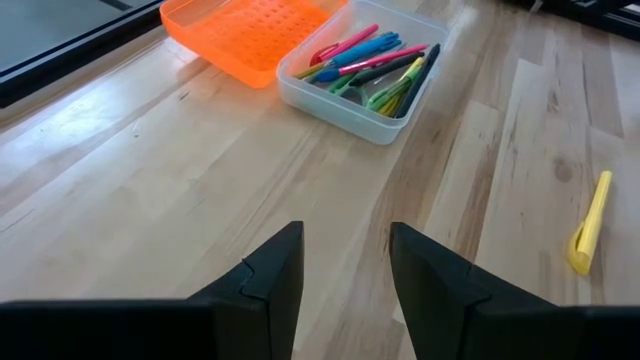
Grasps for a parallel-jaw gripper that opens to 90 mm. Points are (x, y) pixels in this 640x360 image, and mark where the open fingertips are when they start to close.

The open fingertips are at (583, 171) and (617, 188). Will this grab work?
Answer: No

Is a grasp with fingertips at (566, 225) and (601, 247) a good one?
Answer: Yes

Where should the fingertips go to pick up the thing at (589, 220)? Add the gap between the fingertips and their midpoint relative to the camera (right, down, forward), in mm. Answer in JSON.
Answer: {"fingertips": [[572, 205], [609, 226]], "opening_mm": 33, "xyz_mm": [243, 30, 289]}

